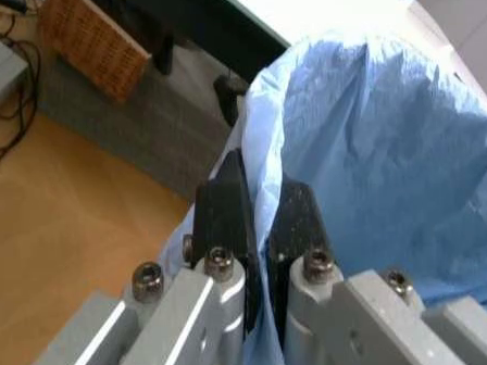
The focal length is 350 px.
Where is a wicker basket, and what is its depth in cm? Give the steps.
Location: (77, 29)
Edge pixels: (67, 59), (106, 15)
Size in pixels = √((106 − 67)² + (59 − 15)²) = 59 px
Real size ≈ 16.5 cm
Depth = focal length × real size / size in pixels = 350 × 16.5 / 59 = 97.9 cm
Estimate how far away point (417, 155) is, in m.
0.204
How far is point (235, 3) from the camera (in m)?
0.241
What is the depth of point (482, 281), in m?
0.206
